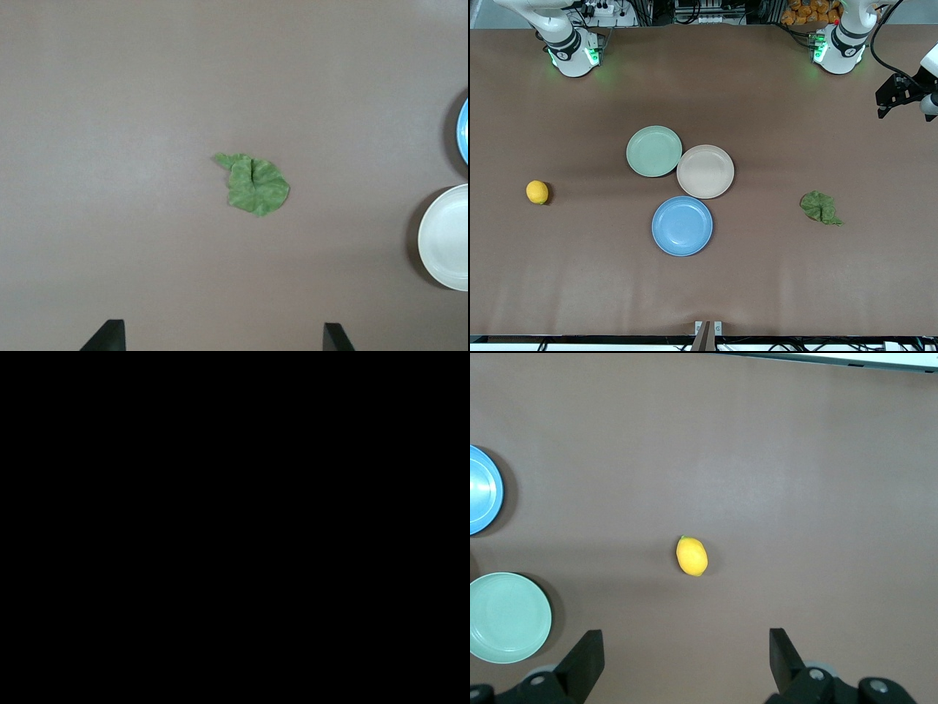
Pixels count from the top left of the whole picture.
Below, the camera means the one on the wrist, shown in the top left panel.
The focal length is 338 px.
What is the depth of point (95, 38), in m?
0.613
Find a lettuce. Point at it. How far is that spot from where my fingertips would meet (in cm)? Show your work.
Where the fingertips would meet: pixel (224, 339), depth: about 16.4 cm
Lettuce: pixel (253, 184), depth: about 62.4 cm
Forward = object depth - fingertip depth = 62.4 - 16.4 = 46.0 cm
Right of the fingertips: about 2.5 cm
Down from the fingertips: about -11.3 cm
Straight-line distance = sqrt(forward^2 + right^2 + down^2) = sqrt(46.0^2 + 2.5^2 + (-11.3)^2) = 47.4 cm
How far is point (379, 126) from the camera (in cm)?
61.5
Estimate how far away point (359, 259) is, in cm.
63.7
